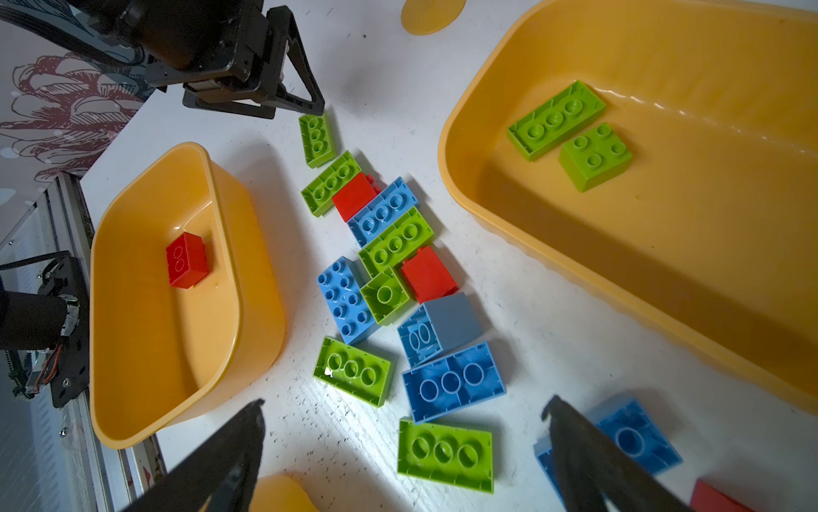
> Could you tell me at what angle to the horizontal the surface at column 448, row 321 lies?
Roughly 48 degrees.
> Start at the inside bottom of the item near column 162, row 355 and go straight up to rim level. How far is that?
Roughly 6.4 cm.
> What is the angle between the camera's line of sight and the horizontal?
Roughly 65 degrees.
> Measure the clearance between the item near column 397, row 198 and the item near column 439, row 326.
Roughly 7.3 cm.
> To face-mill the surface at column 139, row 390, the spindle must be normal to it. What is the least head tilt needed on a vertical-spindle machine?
Roughly 77 degrees.
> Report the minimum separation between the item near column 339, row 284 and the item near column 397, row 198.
Roughly 1.6 cm.
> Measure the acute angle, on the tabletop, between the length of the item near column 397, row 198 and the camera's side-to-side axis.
Roughly 34 degrees.
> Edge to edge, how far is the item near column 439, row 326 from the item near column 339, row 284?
Roughly 1.7 cm.
